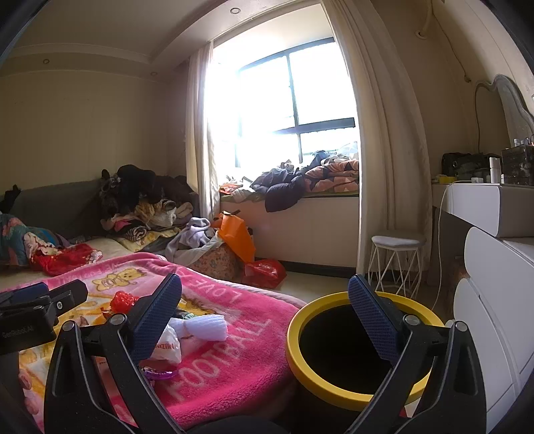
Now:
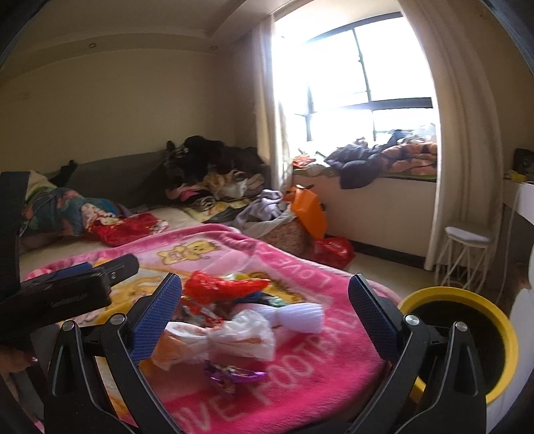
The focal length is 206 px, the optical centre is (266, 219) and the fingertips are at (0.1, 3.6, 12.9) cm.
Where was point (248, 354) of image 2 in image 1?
[160, 357]
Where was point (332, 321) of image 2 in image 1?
[239, 331]
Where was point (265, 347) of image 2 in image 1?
[173, 351]
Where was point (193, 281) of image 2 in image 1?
[115, 300]
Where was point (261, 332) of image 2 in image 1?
[168, 337]
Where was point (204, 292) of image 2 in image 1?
[124, 308]
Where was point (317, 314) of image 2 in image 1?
[219, 324]
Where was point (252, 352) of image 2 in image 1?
[164, 356]
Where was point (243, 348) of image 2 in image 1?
[156, 352]
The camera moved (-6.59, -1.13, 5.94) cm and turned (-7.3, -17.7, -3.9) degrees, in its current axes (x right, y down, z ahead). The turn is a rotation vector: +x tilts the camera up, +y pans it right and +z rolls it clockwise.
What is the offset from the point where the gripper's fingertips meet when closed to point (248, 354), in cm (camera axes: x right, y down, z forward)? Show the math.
Match in image 1: (160, 357)
Lens distortion: too large to triangulate
Depth ≈ 21.9 cm
Right of the camera ≈ -2.3 cm
Down from the camera ≈ 17.1 cm
Offset = (right, down, depth) − fingertips = (-2.3, 17.1, 21.9) − (0.1, 3.6, 12.9) = (-2.4, 13.5, 9.0) cm
Is that point where the fingertips would close? no
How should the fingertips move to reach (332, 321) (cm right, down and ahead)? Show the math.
Match in image 1: (239, 331)
Lens distortion: too large to triangulate
Depth ≈ 30.4 cm
Right of the camera ≈ 11.3 cm
Down from the camera ≈ 17.4 cm
Offset = (right, down, depth) − fingertips = (11.3, 17.4, 30.4) − (0.1, 3.6, 12.9) = (11.2, 13.8, 17.5) cm
Is that point where the fingertips would close? no
